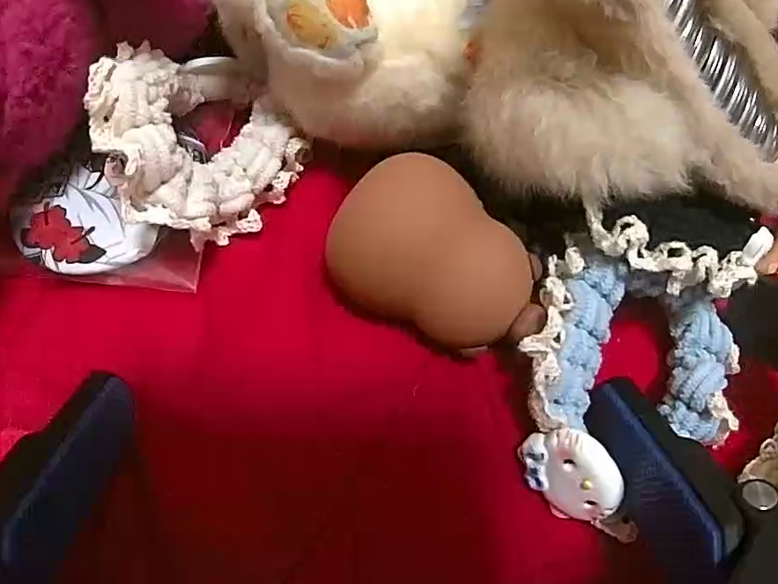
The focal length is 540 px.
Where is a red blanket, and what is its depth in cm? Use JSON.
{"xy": [271, 337], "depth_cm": 11.1}
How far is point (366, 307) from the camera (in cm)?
11.0
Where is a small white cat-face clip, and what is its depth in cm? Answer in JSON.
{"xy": [575, 475], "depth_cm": 8.3}
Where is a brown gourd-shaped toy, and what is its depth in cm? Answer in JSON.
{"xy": [429, 262], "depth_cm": 10.1}
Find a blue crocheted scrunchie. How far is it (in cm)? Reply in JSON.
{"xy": [587, 310], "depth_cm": 9.7}
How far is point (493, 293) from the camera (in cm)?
10.1
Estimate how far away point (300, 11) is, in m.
0.098
